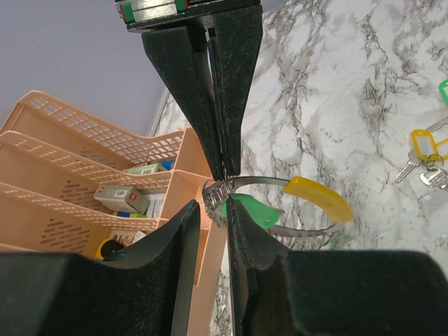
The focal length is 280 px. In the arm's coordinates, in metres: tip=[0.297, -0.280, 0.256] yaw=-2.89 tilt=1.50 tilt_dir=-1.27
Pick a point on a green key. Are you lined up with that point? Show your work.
Green key: at (264, 216)
Where the gripper would land if lowered vertically: (345, 285)
Offset right in the image ~ 0.011 m (as if seen from straight overhead; perspective puts the point's pixel left of the landing spot)
Offset up in the image ~ 0.006 m
Image right, in the arm's axes = (cos(yaw), sin(yaw)) = (cos(-2.89), sin(-2.89)) = (-0.969, -0.249)
Image up, in the arm's axes = (-sin(yaw), cos(yaw)) = (0.249, -0.969)
Move = offset right * image right + offset up * image up = 0.011 * (-0.969, -0.249) + 0.006 * (0.249, -0.969) = (-0.009, -0.009) m
Goal = tip + move = (0.297, -0.280) + (-0.009, -0.009) = (0.288, -0.289) m
Distance to move = sqrt((-0.009)**2 + (-0.009)**2) = 0.013 m
Lined up (within 0.02 m)? 0.013 < 0.02, so yes
